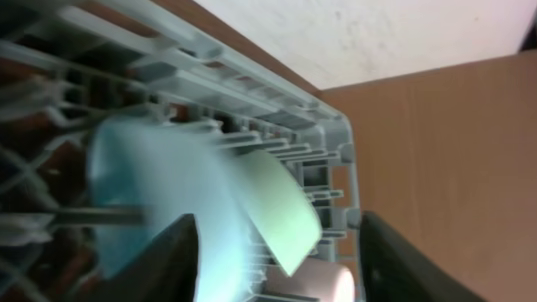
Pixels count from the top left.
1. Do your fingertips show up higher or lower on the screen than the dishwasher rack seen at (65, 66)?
In the 2D image, the fingertips appear lower than the dishwasher rack seen at (65, 66).
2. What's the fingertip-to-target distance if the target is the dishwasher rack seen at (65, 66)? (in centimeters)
I'd put it at 19.0 cm.
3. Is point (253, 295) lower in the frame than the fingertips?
Yes.
